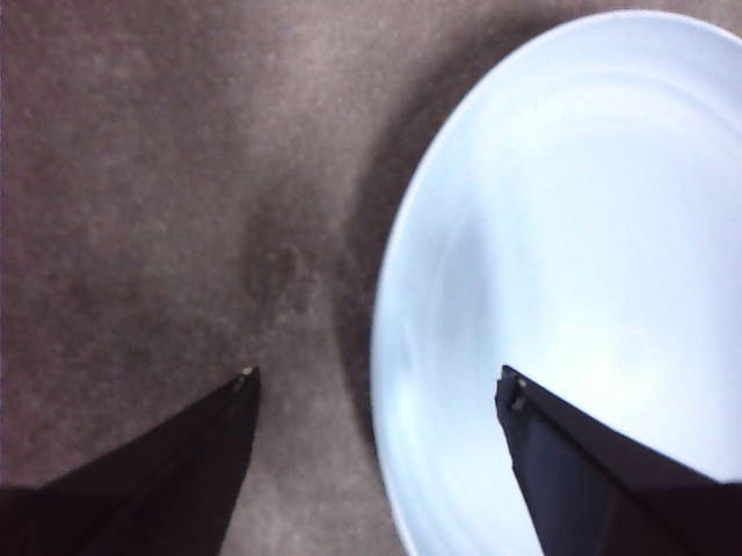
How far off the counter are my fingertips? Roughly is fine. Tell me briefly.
I'd estimate 18 mm.
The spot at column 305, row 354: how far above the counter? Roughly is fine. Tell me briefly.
Its height is 0 mm.
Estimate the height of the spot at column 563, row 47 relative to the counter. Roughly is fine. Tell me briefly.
It's 19 mm up.
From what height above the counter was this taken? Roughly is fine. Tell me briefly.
It's 145 mm up.
